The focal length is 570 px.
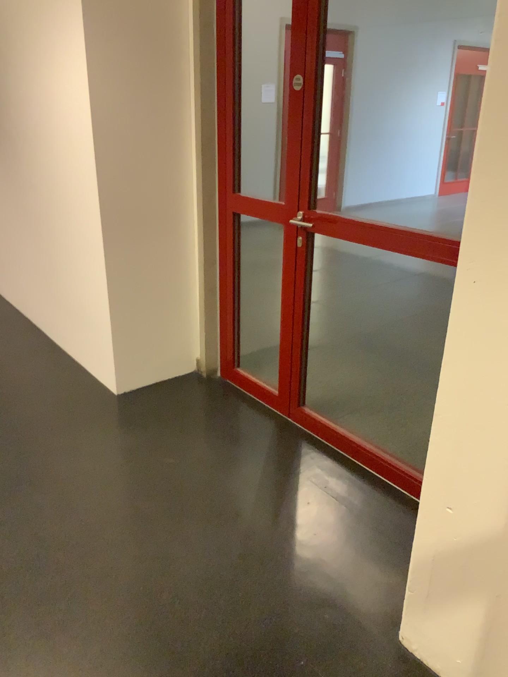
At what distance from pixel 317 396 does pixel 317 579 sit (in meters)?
1.34

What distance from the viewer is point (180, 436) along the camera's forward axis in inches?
110

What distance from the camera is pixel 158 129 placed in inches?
112

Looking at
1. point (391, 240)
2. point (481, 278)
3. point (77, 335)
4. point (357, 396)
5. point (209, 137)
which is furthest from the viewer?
point (77, 335)

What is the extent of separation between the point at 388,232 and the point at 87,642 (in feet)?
5.75

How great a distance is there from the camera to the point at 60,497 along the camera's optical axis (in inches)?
92.1

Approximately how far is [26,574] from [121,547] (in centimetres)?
33

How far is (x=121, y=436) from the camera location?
278 cm

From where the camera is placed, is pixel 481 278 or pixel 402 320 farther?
pixel 402 320

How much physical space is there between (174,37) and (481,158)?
2.06 metres

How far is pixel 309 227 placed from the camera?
8.26 feet

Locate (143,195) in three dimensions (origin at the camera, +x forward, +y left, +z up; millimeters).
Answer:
(2904, 565, 695)

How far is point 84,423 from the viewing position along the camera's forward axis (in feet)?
9.48

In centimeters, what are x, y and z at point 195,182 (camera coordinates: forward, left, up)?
(304, 31, 80)

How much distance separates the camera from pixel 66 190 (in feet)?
10.3

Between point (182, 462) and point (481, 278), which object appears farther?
point (182, 462)

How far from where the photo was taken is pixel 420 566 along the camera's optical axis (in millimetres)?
1583

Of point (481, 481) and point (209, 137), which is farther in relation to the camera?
point (209, 137)

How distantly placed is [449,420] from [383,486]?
1.14 m

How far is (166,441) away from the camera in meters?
2.74

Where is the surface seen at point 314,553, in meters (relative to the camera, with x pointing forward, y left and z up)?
(2.07, -0.23, -0.81)

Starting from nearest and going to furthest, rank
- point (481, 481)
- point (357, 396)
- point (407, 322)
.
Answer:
1. point (481, 481)
2. point (357, 396)
3. point (407, 322)

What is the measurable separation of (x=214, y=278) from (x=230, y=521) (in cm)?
139
